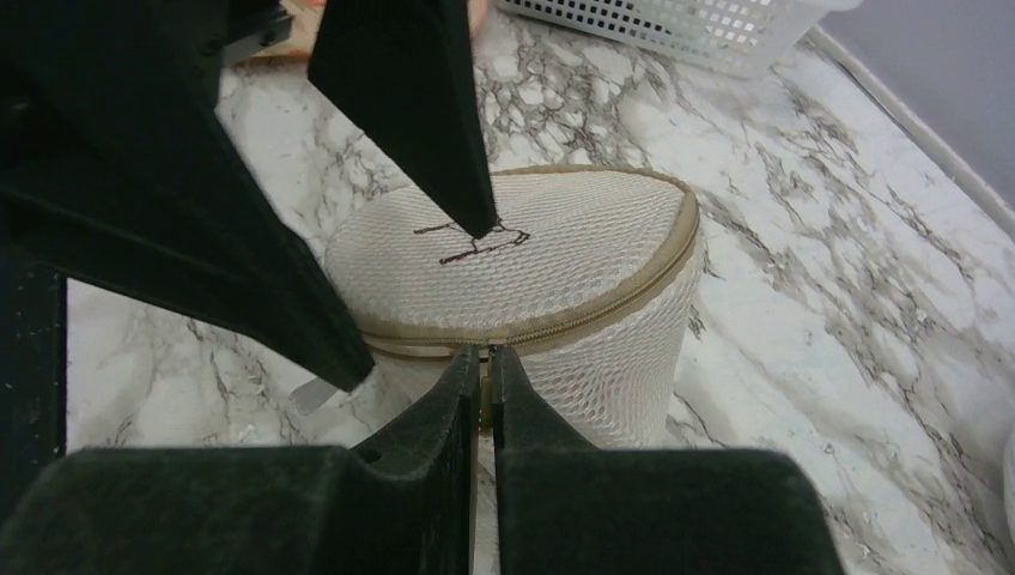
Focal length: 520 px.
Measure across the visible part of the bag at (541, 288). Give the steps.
Real size: about 13.8 cm
Edges: (331, 239), (686, 323)
Size in pixels = sqrt((686 - 331)^2 + (323 - 239)^2) = 365 px
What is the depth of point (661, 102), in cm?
47.8
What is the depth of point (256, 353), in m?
0.312
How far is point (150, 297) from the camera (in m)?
0.116
